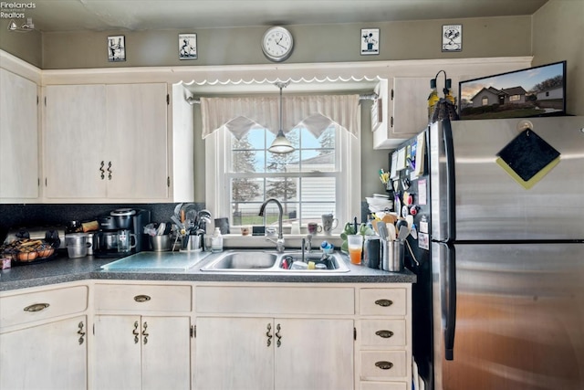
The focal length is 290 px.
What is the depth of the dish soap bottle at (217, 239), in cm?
219.9
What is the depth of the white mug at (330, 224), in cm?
226.4
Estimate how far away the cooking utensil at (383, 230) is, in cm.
162.1
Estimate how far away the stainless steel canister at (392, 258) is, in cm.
160.6
